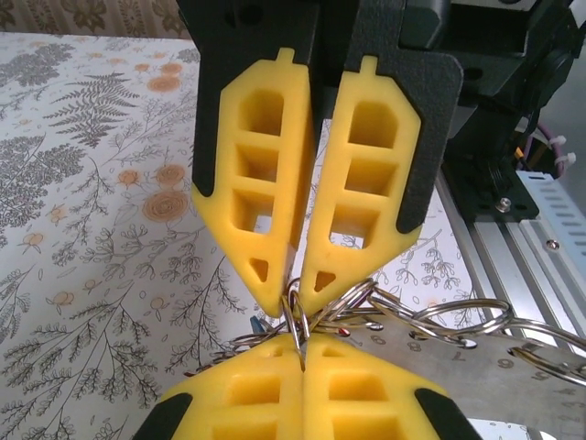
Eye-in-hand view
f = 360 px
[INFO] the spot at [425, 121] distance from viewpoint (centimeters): 8
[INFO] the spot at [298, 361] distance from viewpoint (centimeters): 8
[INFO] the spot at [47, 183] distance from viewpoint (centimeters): 33
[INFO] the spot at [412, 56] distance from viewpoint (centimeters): 8
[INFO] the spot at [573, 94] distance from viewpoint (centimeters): 47
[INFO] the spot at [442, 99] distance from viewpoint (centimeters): 8
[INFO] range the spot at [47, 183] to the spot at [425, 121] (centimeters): 36
